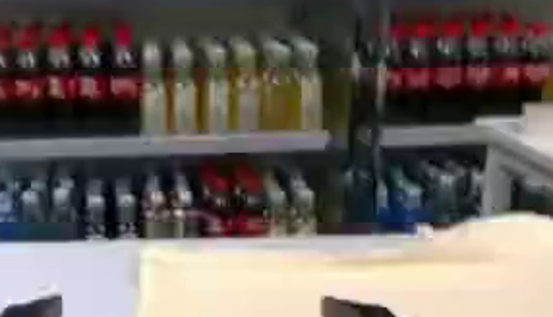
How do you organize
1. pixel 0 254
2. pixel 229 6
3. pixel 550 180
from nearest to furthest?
pixel 0 254 < pixel 550 180 < pixel 229 6

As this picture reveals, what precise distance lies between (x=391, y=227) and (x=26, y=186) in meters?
0.901

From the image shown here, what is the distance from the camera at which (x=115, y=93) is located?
4.631 feet

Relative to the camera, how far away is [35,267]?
0.640 m

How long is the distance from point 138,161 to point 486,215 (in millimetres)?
842

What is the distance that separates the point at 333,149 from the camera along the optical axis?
151.8cm

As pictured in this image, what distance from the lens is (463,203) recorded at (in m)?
1.637

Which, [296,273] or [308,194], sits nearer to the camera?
[296,273]

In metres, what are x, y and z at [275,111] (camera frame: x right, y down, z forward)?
(-0.010, -0.110, 1.507)

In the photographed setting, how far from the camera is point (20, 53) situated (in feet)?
4.431

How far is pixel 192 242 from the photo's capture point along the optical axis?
0.724m

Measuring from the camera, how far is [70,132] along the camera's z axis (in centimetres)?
139.7

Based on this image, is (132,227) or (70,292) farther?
(132,227)

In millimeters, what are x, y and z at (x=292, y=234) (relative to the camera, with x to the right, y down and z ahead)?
(31, 184, 1575)

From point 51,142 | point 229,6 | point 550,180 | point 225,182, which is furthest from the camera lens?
point 229,6

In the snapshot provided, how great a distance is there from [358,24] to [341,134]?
0.813 feet

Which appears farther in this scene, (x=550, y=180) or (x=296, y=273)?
(x=550, y=180)

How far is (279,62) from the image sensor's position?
4.910 ft

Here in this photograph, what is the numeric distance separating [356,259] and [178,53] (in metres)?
0.872

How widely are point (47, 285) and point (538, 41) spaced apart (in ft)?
4.506

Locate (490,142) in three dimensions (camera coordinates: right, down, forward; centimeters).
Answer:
(42.7, -3.4, 141.3)

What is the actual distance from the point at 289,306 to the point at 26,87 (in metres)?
0.984

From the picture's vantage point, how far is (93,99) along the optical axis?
1.395 metres
